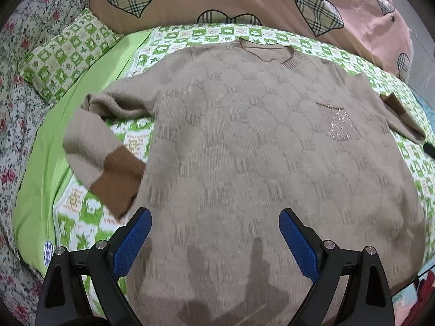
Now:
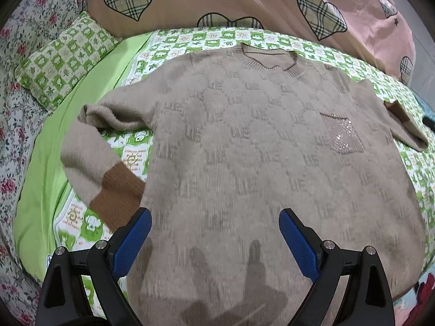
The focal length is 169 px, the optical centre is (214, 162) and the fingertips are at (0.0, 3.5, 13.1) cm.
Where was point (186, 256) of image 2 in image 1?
[186, 234]
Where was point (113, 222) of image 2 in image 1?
[113, 203]
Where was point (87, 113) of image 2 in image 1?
[90, 102]
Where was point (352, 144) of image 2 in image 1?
[348, 132]
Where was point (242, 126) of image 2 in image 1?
[241, 112]
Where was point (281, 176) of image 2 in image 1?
[278, 157]
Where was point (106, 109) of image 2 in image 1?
[109, 98]
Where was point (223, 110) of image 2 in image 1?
[222, 98]
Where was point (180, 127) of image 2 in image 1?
[180, 113]
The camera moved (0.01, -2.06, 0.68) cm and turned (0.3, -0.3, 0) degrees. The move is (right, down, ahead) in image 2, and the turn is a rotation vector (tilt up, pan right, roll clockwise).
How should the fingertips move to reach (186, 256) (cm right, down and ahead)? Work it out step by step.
In image 1: (186, 234)
Lens distortion: too large to triangulate
Depth ≈ 13.7 cm
Right of the camera ≈ -2.6 cm
Down from the camera ≈ 8.8 cm
Offset = (right, down, depth) − fingertips = (-2.6, 8.8, 13.7) − (0.0, 3.5, 13.1) = (-2.6, 5.3, 0.6) cm
Would closing now pinch that exact spot? no
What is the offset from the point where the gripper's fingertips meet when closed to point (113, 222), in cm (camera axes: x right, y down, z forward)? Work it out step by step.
In image 1: (113, 203)
Lens distortion: too large to triangulate
Depth ≈ 16.1 cm
Right of the camera ≈ -11.8 cm
Down from the camera ≈ 7.0 cm
Offset = (right, down, depth) − fingertips = (-11.8, 7.0, 16.1) − (0.0, 3.5, 13.1) = (-11.8, 3.5, 3.0) cm
Would closing now pinch that exact spot? no
